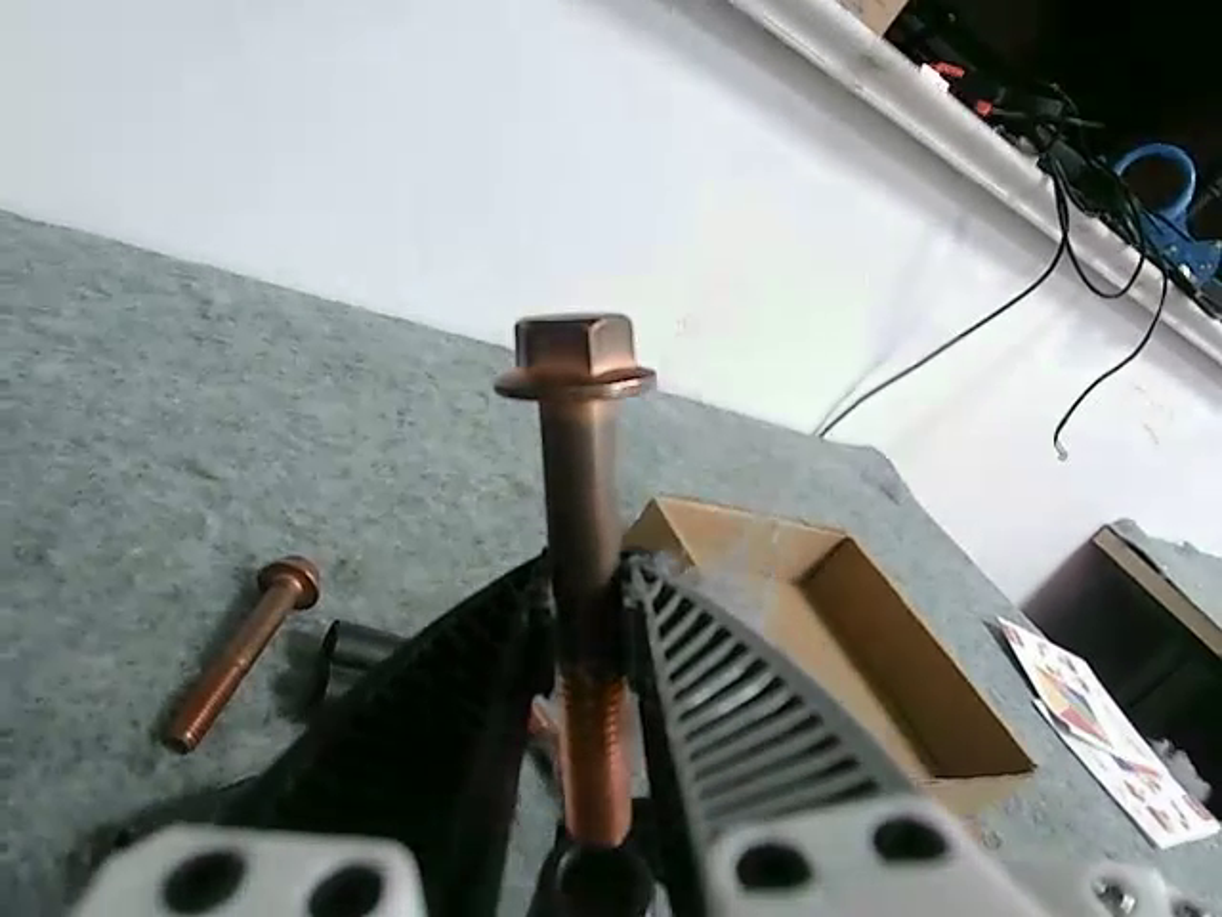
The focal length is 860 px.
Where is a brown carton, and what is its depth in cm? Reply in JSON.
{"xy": [833, 612], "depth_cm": 47.4}
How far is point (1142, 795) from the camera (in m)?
0.51
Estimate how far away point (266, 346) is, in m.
0.40
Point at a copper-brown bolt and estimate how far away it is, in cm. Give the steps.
Location: (291, 583)
Edges: (169, 730), (308, 562)
Size in the image = √((308 - 169)² + (730 - 562)²) = 218 px
Real size ≈ 6.6 cm
Depth = focal length × real size / size in the image = 860 × 6.6 / 218 = 26.0 cm
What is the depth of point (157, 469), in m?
0.30
